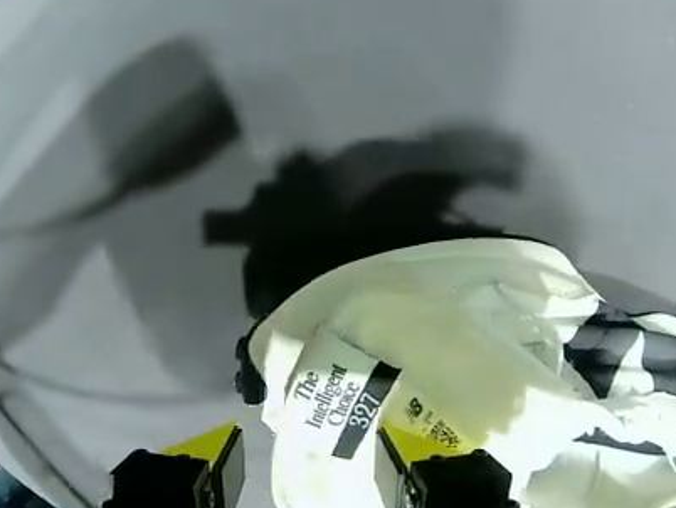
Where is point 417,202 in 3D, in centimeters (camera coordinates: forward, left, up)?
(15.2, -3.5, 2.3)

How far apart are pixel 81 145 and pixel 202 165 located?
89 mm

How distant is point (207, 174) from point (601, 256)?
198 millimetres

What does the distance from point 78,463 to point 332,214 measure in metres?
0.32

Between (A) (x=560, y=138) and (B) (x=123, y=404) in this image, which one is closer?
(A) (x=560, y=138)

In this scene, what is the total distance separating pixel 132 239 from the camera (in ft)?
0.56

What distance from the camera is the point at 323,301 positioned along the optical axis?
12.7 cm

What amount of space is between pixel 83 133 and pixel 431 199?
0.20 metres

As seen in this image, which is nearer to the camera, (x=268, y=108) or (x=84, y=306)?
(x=268, y=108)

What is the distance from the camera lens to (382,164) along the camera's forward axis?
0.15m

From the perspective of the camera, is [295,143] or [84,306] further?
[84,306]

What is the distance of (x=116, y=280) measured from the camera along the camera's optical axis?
17.6 cm

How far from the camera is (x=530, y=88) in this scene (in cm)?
13.6

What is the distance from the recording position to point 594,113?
133 mm

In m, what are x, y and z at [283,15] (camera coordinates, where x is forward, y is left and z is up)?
(0.141, 0.024, 0.115)

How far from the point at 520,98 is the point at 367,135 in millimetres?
75

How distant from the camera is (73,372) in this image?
7.73 inches

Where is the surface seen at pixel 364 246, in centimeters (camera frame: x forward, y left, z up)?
(15.8, -1.1, 0.3)

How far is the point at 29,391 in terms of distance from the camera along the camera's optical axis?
0.693 feet

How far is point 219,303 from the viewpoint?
0.17m

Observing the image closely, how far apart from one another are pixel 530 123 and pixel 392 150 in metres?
0.07
